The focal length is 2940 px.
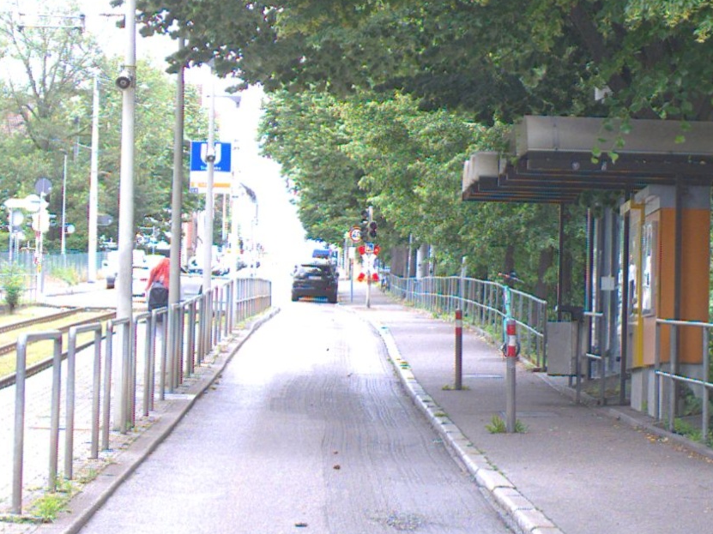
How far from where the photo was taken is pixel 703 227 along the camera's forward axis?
2583 cm

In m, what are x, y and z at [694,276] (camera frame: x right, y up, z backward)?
(2.97, -0.08, -25.84)

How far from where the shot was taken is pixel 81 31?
134 feet

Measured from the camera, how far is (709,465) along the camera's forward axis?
21.3 metres

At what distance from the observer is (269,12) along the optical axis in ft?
99.3

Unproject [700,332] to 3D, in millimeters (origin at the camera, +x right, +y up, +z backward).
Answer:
(2989, -562, -25518)

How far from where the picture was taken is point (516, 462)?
71.4 feet

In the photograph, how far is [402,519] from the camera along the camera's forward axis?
17148 millimetres

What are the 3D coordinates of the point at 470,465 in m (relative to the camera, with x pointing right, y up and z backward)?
(0.87, -1.50, -22.45)

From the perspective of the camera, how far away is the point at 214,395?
3129cm

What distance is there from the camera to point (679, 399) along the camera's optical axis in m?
25.7

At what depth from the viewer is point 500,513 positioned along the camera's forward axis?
17.7m

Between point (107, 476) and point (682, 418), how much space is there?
8.12 m
